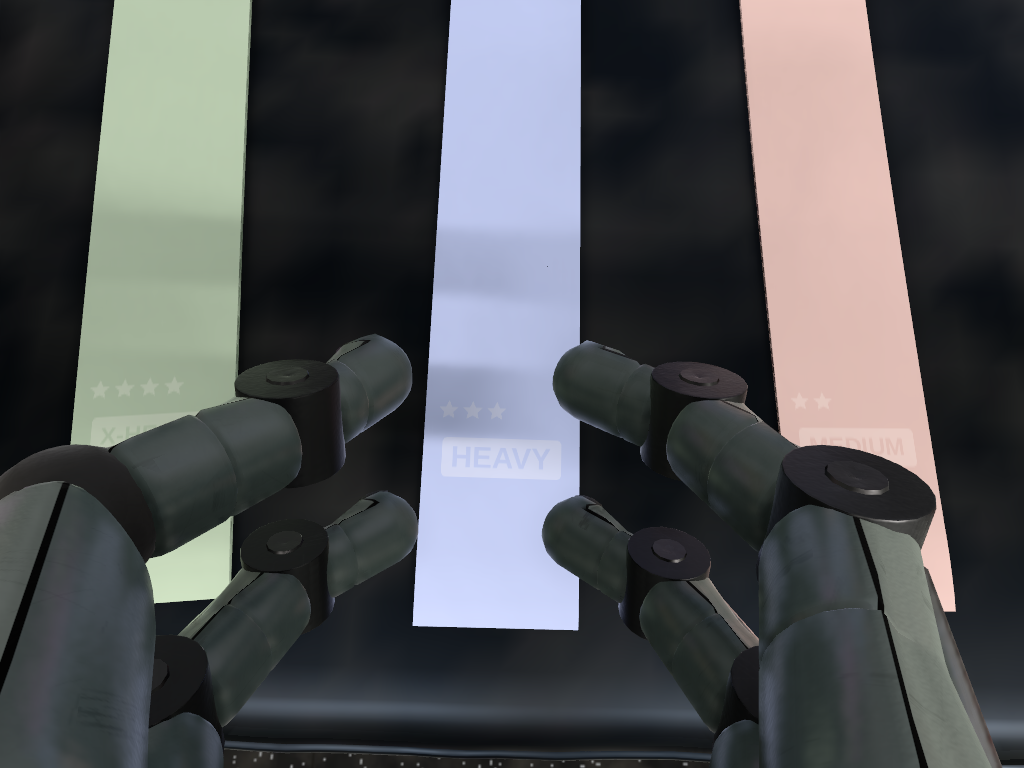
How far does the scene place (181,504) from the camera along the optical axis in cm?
8.1

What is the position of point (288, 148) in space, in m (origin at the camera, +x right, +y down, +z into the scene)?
(-0.081, -0.085, 0.228)

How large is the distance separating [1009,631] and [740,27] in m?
0.23

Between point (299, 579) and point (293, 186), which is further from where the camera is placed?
point (293, 186)

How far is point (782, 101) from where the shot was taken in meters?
0.24

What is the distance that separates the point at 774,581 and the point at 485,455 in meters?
0.14

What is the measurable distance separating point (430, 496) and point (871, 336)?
15.8 centimetres

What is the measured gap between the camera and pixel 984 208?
232 millimetres

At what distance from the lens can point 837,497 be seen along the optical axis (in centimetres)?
7.5

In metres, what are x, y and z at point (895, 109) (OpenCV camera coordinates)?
(0.146, -0.104, 0.241)

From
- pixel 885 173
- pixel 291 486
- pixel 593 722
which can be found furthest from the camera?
pixel 885 173

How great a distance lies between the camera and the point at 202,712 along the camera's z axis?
92 millimetres

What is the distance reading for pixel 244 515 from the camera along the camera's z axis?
7.77 inches

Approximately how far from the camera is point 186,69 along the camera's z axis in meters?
0.23

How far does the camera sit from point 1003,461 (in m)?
0.21

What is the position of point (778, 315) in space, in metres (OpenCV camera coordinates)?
(0.091, -0.023, 0.217)

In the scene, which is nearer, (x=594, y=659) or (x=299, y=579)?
(x=299, y=579)

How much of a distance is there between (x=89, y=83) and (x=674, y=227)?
21.9 centimetres

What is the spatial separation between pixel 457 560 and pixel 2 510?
0.457 ft

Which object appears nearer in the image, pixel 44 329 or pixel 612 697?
pixel 612 697

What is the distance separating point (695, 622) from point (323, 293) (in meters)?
0.16

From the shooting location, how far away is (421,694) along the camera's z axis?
18.8 cm

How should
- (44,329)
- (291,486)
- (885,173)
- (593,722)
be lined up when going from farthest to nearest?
(885,173) > (44,329) > (593,722) > (291,486)
